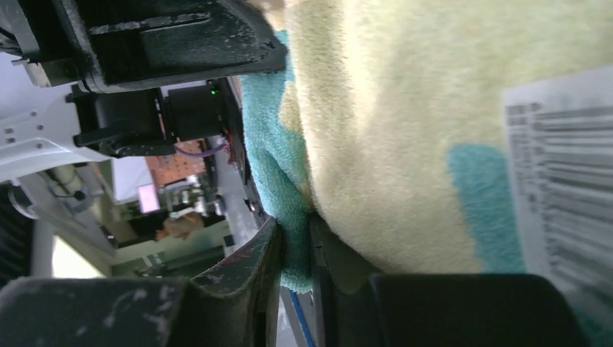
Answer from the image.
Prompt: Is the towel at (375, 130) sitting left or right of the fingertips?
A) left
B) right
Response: B

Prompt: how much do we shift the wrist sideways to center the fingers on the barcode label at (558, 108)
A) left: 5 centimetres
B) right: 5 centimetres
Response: B

